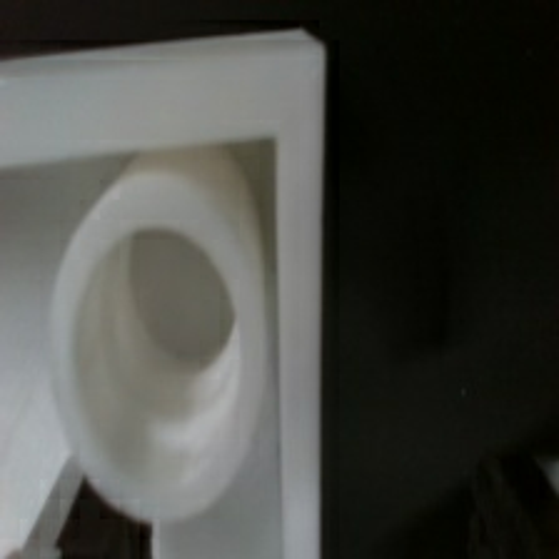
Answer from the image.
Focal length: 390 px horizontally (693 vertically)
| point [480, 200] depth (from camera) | 93 mm |
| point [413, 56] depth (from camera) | 86 mm |
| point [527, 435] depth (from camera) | 108 mm |
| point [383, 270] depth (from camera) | 95 mm |
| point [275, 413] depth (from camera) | 98 mm |
